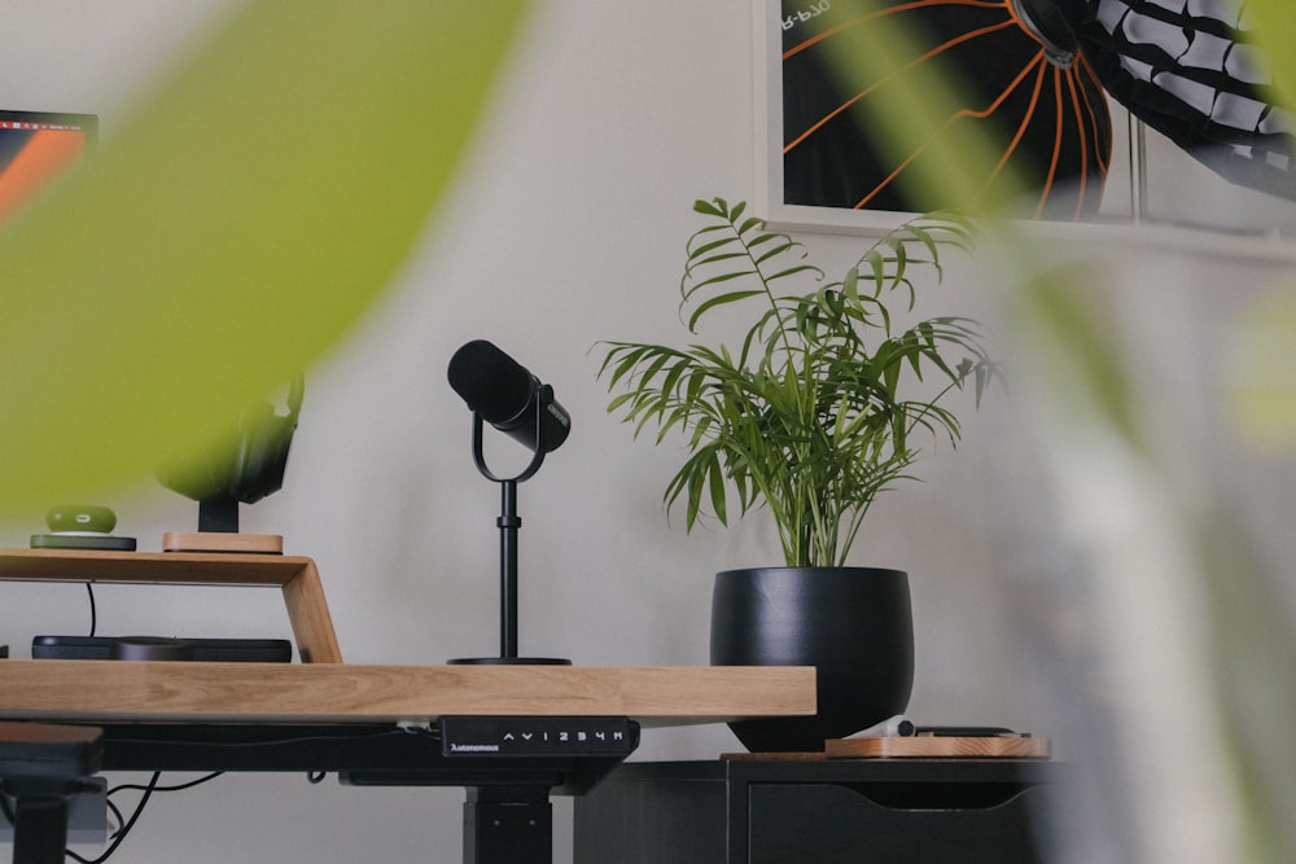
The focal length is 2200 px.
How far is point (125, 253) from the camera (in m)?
0.900
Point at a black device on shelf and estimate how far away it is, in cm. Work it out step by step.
Position in the image: (197, 644)
Edges: (31, 647), (290, 652)
Size in pixels = sqrt((290 - 31)**2 + (652 - 647)**2) = 259 px
Actual size ~ 24.0 cm
Distance from the camera = focal length * actual size / size in pixels = 2200 * 24.0 / 259 = 203.9 cm
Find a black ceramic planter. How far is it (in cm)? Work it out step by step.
Position in the image: (823, 640)
Edges: (712, 606), (911, 679)
Size in pixels = sqrt((911 - 712)**2 + (679 - 606)**2) = 212 px
Actual size ~ 22.5 cm
Distance from the camera = focal length * actual size / size in pixels = 2200 * 22.5 / 212 = 233.5 cm
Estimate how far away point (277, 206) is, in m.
0.905
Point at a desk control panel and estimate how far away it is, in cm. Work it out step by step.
Position in the image: (537, 737)
Edges: (441, 737), (638, 737)
Size in pixels = 638 - 441 = 197 px
Actual size ~ 17.8 cm
Distance from the camera = focal length * actual size / size in pixels = 2200 * 17.8 / 197 = 198.8 cm
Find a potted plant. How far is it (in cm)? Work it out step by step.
Position in the image: (805, 443)
Edges: (789, 237), (817, 746)
Size in pixels = sqrt((817 - 789)**2 + (746 - 237)**2) = 510 px
Actual size ~ 56.3 cm
Distance from the camera = focal length * actual size / size in pixels = 2200 * 56.3 / 510 = 242.9 cm
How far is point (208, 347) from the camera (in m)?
0.902
